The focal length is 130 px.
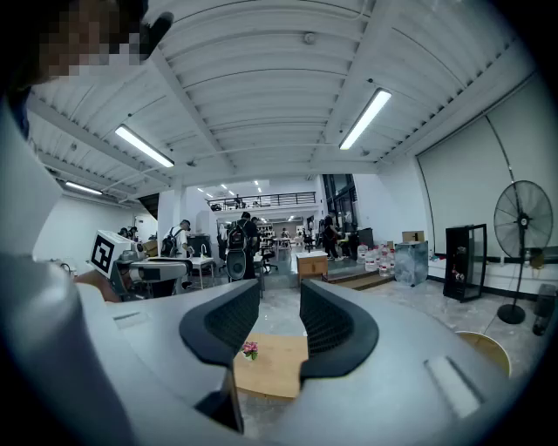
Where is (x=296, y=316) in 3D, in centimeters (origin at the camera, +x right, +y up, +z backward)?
(26.4, -145.8, -171.9)

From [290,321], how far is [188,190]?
4424 mm

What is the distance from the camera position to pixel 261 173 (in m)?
3.043

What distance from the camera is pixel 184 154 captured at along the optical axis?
2195 millimetres

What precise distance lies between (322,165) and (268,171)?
53.11 inches

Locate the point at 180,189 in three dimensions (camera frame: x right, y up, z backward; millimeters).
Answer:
(-2618, 819, -3038)

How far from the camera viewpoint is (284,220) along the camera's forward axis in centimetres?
467.5

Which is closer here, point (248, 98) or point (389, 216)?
point (248, 98)

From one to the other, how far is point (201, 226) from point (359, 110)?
473.7cm

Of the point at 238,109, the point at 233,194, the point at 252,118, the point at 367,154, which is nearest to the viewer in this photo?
the point at 238,109

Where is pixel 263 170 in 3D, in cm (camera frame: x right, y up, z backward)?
(-35.2, 119.1, -304.7)

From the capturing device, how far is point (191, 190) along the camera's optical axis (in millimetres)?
3822

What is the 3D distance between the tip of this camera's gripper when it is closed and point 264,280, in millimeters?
3086

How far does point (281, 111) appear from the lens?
61.41 inches

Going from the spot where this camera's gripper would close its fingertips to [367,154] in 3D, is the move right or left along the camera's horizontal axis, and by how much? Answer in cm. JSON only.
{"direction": "right", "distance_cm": 167.5}

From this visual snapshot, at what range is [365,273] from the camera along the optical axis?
2566 millimetres

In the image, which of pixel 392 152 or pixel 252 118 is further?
pixel 392 152

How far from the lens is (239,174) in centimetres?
305.7

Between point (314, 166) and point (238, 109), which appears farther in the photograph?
point (314, 166)

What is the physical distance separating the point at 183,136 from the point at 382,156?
4.450m

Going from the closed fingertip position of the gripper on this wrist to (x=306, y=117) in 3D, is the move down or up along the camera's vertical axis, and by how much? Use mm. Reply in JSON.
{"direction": "up", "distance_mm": 1616}

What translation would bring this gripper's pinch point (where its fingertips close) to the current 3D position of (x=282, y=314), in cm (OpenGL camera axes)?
(6.4, -143.7, -170.2)

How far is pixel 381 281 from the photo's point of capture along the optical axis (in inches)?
87.21

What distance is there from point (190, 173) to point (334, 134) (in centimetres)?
346.5

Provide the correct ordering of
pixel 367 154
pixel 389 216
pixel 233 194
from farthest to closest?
pixel 233 194 → pixel 389 216 → pixel 367 154

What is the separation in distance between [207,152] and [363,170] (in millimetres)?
3805

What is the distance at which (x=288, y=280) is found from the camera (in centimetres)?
289.1
